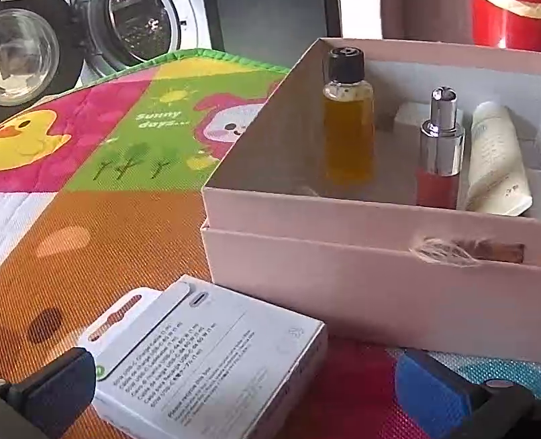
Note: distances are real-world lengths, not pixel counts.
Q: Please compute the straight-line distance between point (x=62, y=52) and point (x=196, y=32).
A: Looks like 49.9 cm.
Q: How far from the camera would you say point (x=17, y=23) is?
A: Somewhere near 142.6 cm.
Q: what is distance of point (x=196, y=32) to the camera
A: 134.8 cm, roughly.
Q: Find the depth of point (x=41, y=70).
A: It's roughly 153.7 cm from the lens.
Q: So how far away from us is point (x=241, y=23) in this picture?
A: About 127.9 cm.
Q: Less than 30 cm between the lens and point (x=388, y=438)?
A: Yes
